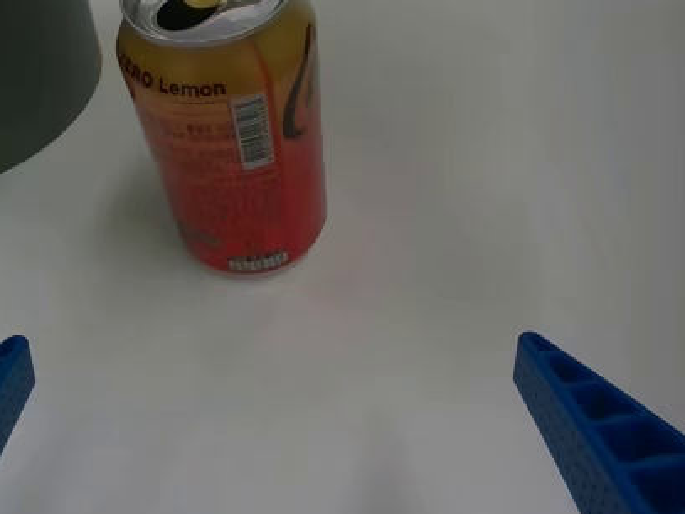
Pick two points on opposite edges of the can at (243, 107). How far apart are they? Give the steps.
Physical size ≈ 6.1 cm
Endpoints: (138, 113), (318, 103)
Size in pixels = √((318 - 138)² + (113 - 103)²) = 180 px
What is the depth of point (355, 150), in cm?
32.3
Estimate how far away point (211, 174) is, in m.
0.227
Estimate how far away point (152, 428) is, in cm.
24.3
